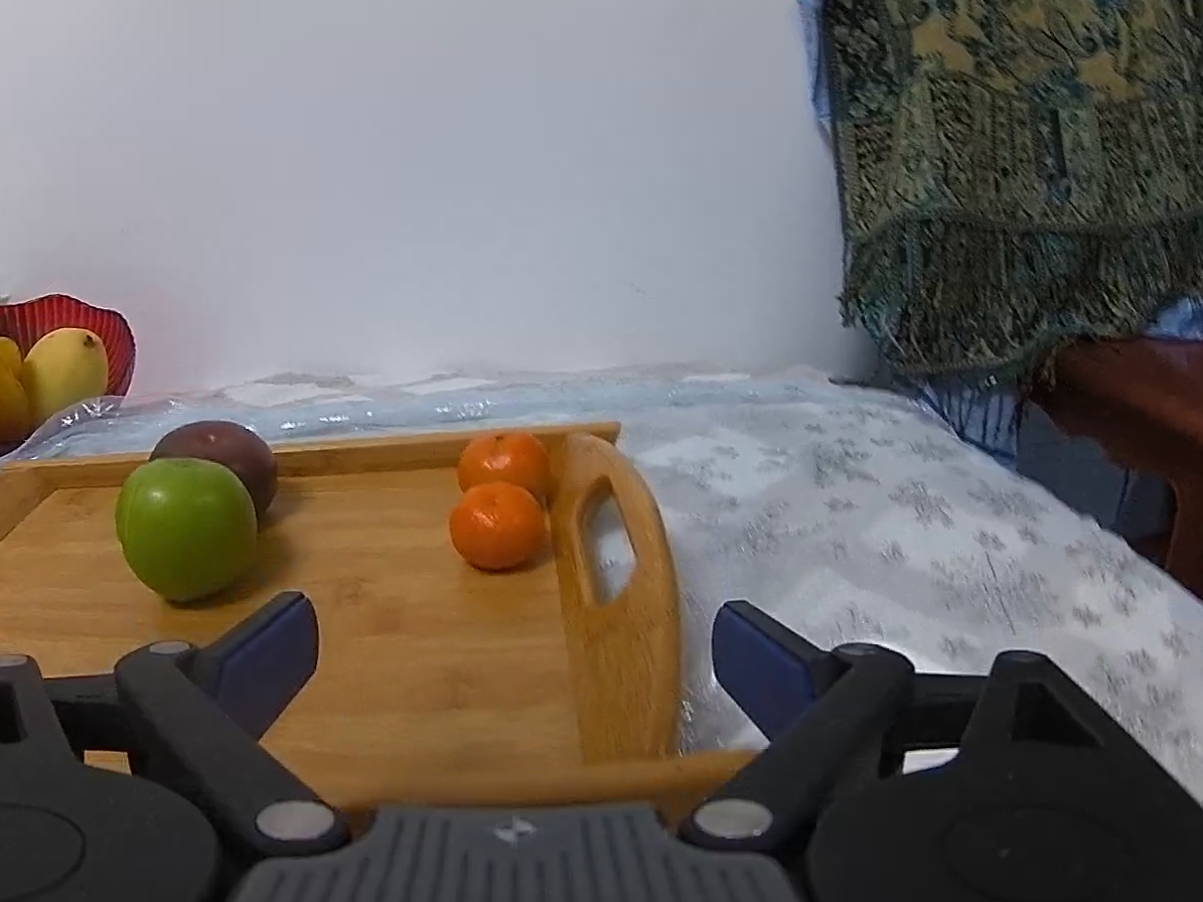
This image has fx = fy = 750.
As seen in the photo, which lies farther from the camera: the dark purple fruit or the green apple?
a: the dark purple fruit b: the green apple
a: the dark purple fruit
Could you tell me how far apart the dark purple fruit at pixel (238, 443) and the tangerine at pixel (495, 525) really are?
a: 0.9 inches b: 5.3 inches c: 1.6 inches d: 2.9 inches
b: 5.3 inches
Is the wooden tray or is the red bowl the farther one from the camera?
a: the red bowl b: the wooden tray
a: the red bowl
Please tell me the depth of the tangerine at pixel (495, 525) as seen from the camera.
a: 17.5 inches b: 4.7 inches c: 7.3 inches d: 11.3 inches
d: 11.3 inches
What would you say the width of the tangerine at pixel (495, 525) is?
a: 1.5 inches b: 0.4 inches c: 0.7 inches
a: 1.5 inches
